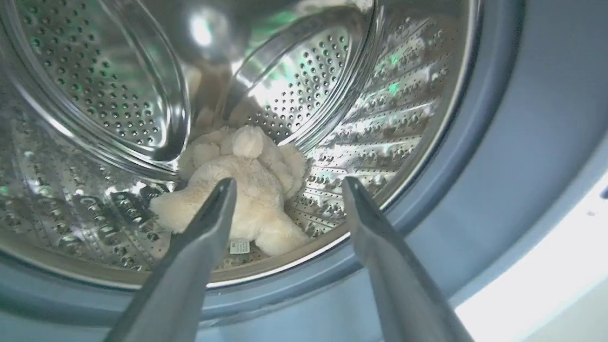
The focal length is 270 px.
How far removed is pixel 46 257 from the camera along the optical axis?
0.16 metres

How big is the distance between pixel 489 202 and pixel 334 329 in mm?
140

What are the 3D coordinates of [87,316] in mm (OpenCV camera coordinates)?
(-137, 92, 158)

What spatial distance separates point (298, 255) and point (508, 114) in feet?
0.66

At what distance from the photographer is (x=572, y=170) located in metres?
0.12

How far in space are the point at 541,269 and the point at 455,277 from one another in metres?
0.07

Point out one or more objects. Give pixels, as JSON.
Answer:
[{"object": "plush laundry", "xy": [249, 189]}]

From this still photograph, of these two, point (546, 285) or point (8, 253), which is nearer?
point (8, 253)

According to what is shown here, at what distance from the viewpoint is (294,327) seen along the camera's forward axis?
8.09 inches

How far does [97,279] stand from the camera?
0.18 metres

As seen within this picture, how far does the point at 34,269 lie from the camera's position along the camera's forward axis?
0.15 m

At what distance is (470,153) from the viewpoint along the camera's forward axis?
17.5 centimetres

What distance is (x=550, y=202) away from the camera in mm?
134

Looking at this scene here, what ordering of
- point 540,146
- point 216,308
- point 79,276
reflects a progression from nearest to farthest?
point 540,146
point 79,276
point 216,308

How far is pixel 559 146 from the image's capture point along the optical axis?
0.13 m

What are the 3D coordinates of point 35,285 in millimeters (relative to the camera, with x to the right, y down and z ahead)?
(-159, 68, 145)

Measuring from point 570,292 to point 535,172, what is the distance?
0.13 meters

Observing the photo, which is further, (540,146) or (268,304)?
(268,304)
